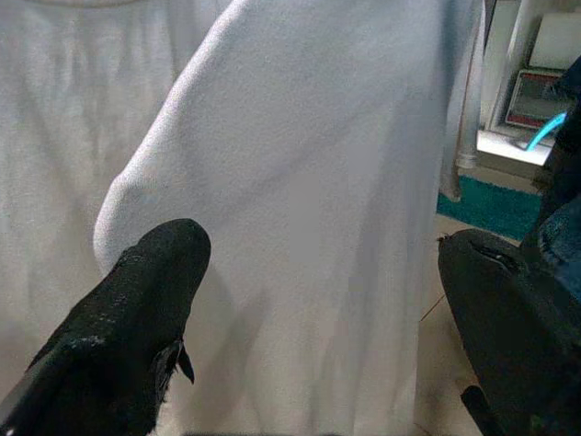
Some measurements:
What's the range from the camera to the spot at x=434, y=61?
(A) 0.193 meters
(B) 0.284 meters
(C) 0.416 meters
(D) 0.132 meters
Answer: B
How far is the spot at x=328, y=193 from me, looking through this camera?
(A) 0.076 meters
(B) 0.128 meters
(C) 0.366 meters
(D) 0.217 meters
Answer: D
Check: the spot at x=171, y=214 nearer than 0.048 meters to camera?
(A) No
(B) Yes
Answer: A
